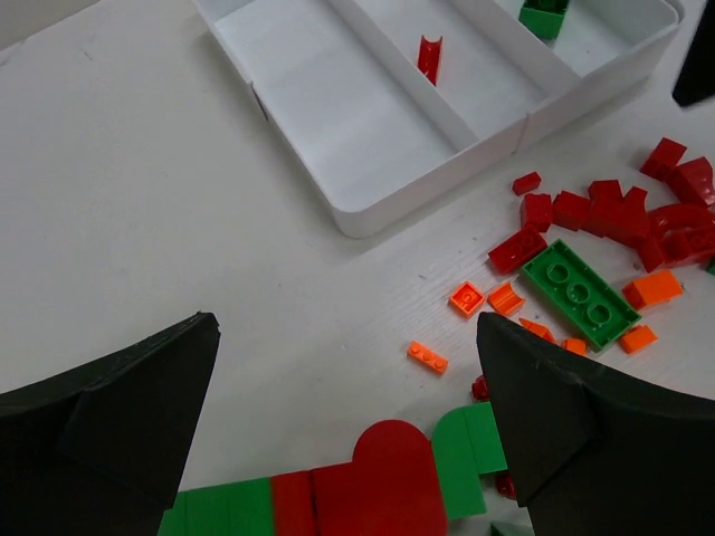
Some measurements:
> If a tool sweeps the orange brick at (418, 352) leftward in the camera image, does the orange brick at (418, 352) get closer to the green brick at (556, 273)?
no
> If a pointer landed on the green brick at (556, 273) when it was meant for the orange brick at (418, 352), which direction would correct it, left or right?
left
